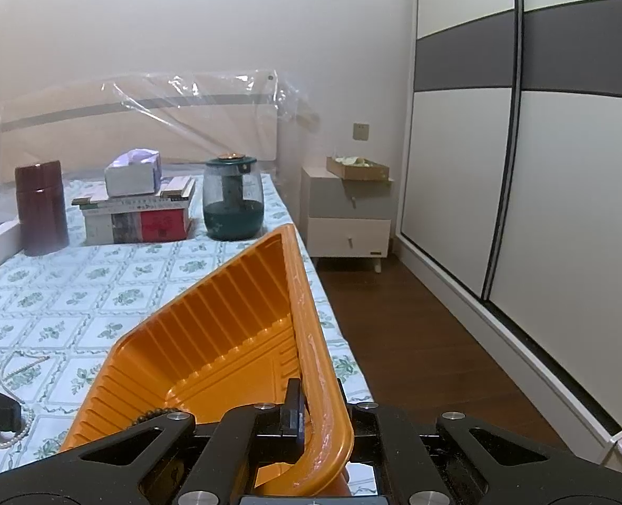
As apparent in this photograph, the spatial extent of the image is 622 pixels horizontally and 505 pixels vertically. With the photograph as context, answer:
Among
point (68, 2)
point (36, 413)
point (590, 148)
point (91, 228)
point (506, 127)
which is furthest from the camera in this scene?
point (68, 2)

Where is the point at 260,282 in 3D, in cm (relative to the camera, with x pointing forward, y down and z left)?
(33.3, 2.5, 4.3)

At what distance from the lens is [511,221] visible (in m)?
1.286

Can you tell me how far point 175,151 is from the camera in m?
1.861

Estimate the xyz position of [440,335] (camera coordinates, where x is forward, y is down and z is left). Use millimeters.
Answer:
(1472, 318, -510)

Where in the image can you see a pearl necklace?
(5, 445)

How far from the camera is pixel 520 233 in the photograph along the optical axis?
1236 mm

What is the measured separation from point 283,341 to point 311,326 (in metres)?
0.152

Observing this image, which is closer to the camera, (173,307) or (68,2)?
(173,307)

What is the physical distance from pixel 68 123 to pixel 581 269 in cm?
231.2

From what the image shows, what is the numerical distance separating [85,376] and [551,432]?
3.930 ft

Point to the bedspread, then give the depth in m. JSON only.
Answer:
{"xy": [104, 292], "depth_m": 0.548}

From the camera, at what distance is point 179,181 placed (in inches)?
32.53

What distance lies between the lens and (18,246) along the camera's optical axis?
2.338 feet

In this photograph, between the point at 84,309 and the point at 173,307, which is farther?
the point at 84,309

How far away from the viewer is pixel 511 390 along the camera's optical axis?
1.139 meters

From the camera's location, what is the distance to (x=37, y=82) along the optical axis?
65.01 inches

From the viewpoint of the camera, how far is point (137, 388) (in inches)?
11.25

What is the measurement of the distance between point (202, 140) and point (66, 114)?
783 millimetres
